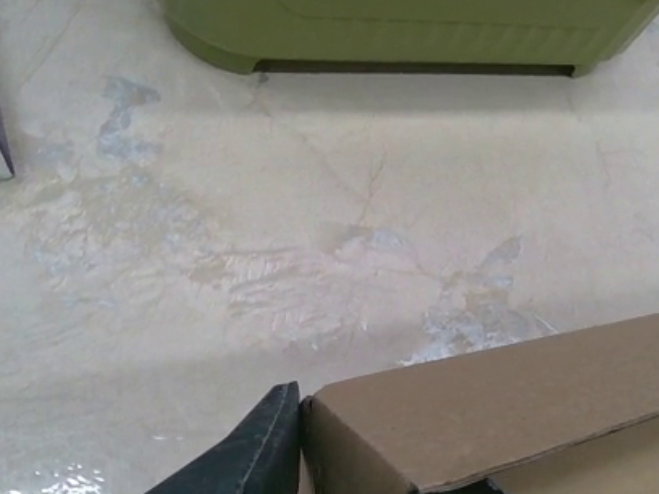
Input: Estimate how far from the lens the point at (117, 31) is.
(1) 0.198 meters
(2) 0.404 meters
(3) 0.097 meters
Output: 2
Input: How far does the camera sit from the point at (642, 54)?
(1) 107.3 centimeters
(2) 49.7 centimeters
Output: 2
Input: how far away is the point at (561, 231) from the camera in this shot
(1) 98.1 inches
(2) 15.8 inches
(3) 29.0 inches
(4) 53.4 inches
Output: 2
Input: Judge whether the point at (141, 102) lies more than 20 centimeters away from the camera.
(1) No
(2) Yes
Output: 2
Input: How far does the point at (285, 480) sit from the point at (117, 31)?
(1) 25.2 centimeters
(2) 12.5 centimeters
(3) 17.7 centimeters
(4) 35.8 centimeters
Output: 4
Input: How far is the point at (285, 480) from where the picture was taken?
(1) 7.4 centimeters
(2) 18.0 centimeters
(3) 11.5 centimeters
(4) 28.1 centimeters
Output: 3
